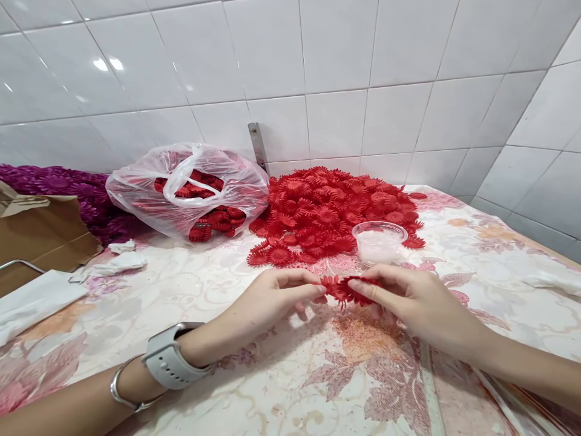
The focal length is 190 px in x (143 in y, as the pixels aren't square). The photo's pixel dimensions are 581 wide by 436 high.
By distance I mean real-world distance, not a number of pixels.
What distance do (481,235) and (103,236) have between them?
2.385 feet

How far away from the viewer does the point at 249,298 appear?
175 millimetres

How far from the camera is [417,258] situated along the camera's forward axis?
0.28 m

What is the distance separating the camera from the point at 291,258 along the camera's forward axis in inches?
12.18

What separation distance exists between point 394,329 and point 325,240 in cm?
16.7

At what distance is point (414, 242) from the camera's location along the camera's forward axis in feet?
1.04

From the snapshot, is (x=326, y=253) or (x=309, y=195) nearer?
(x=326, y=253)

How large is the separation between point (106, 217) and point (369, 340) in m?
0.57

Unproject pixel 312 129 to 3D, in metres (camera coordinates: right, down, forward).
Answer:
(0.058, -0.317, 0.516)

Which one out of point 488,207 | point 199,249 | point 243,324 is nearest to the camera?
point 243,324

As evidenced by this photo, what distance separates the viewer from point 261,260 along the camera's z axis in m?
0.32

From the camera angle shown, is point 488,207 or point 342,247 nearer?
point 342,247

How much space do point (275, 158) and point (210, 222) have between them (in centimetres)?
32.4

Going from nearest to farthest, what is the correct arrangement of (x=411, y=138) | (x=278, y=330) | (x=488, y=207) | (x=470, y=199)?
1. (x=278, y=330)
2. (x=411, y=138)
3. (x=488, y=207)
4. (x=470, y=199)

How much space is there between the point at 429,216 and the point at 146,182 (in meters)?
0.56

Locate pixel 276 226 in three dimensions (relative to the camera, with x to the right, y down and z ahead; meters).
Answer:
(-0.027, 0.023, 0.379)

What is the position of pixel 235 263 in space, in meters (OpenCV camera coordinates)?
(-0.092, 0.100, 0.321)

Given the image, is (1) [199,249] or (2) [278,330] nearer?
(2) [278,330]

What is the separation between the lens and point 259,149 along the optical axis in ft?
1.85

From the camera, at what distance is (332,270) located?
11.18 inches

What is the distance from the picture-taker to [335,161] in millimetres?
573

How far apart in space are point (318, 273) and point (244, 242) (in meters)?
0.17

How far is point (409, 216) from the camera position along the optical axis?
1.199ft
